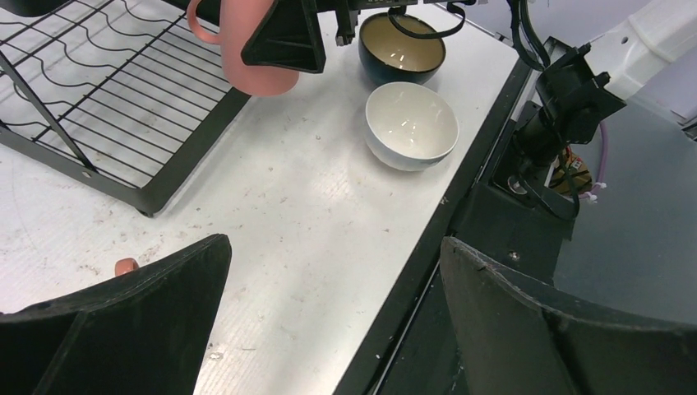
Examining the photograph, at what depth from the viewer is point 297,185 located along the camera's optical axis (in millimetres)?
424

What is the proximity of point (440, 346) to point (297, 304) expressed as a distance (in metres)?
0.153

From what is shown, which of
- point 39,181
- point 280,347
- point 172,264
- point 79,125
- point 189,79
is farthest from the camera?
point 189,79

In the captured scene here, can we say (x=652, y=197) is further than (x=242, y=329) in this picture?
Yes

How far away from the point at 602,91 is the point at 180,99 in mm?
495

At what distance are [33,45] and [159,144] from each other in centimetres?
22.3

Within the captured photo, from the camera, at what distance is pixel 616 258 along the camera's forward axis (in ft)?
1.521

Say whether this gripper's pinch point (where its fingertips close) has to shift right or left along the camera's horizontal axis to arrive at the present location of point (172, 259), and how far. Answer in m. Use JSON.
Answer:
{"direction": "left", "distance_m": 0.049}

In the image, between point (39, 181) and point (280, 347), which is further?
point (39, 181)

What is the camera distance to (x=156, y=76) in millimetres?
461

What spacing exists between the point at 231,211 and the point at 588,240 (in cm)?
45.6

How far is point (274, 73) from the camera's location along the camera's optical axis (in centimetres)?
33.9

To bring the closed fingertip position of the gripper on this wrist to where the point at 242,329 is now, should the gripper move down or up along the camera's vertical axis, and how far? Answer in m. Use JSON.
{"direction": "down", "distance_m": 0.105}

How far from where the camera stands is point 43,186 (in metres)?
0.366

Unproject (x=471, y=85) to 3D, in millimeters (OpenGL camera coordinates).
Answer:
(202, 188, -573)

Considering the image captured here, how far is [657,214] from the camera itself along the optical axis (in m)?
0.519

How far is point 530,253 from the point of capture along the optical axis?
0.437 m

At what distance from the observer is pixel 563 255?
0.448 metres

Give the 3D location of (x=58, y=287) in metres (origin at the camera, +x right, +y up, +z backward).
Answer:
(-0.266, -0.079, -0.325)

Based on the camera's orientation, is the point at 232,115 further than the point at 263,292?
Yes

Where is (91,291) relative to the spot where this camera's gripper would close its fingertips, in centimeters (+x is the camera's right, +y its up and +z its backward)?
(-5.7, -0.5, 6.4)

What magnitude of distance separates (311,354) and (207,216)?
0.181 meters

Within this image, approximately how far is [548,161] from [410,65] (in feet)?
0.791

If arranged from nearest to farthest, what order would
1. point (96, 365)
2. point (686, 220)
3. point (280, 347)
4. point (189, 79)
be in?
point (96, 365) < point (280, 347) < point (189, 79) < point (686, 220)

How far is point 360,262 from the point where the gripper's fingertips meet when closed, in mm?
250

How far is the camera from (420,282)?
0.397 meters

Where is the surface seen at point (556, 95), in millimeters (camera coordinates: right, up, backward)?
(247, 125, -416)
